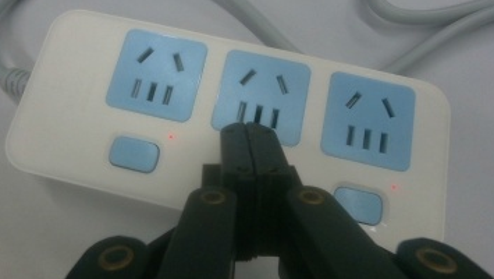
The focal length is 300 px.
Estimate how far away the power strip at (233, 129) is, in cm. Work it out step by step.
True size ≈ 16.5 cm
Opposite edges: (26, 87), (446, 173)
Apparent size = √((446 − 26)² + (173 − 87)²) = 429 px
Distance = focal length × true size / apparent size = 300 × 16.5 / 429 = 11.5 cm
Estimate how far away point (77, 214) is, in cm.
13.6
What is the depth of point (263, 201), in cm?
7.7
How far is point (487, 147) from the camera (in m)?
0.145
